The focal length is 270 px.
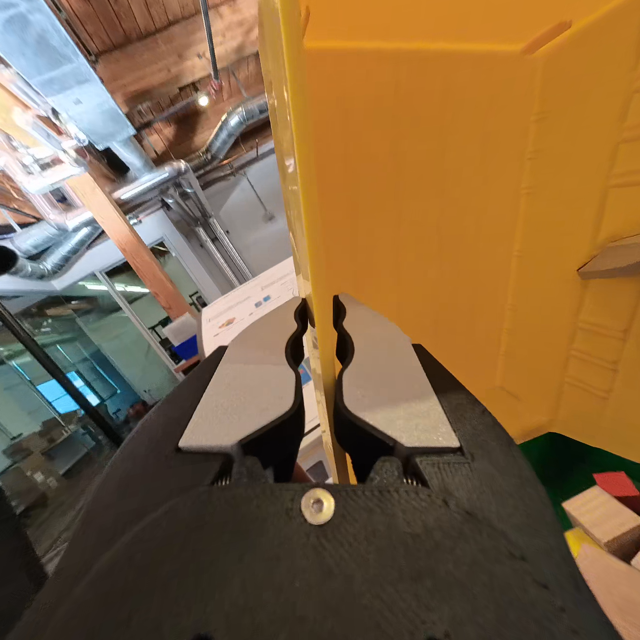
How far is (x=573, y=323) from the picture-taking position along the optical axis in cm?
19.2

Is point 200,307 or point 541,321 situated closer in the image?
point 541,321

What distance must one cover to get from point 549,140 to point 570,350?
0.477 feet

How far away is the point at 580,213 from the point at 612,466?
1.022 feet

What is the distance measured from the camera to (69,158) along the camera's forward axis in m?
1.923

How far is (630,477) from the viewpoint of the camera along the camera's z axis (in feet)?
0.946

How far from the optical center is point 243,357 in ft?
0.290

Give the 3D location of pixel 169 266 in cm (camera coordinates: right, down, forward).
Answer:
(-207.3, -73.9, 370.7)

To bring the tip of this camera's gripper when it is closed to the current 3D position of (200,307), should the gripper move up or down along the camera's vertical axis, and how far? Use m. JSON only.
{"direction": "up", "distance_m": 0.164}

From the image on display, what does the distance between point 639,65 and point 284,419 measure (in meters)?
0.246

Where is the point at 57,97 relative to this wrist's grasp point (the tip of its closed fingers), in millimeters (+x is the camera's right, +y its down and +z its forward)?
(-1514, -1271, 1404)

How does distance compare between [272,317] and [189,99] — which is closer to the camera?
[272,317]

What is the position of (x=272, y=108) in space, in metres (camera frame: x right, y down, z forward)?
(-0.021, -0.094, 0.119)

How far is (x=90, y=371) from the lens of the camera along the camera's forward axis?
4.551 meters

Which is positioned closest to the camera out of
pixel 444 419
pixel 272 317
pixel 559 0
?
pixel 444 419

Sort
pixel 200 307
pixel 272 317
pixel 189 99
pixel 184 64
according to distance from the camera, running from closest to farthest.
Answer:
pixel 272 317
pixel 184 64
pixel 189 99
pixel 200 307

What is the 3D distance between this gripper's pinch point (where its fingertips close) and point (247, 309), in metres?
0.425

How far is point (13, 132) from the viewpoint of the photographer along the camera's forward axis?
1872mm

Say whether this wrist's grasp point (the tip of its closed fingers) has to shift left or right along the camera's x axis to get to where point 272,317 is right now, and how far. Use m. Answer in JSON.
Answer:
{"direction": "left", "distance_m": 0.019}

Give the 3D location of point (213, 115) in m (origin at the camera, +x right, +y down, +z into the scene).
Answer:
(-1.422, -2.738, 3.595)

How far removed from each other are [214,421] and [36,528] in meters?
5.549

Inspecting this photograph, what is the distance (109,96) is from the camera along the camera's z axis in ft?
5.628

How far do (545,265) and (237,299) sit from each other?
536 millimetres

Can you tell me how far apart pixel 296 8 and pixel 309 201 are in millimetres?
48

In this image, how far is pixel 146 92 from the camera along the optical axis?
7.850 feet

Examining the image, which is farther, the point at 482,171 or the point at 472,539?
the point at 482,171

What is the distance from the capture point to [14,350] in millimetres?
4271
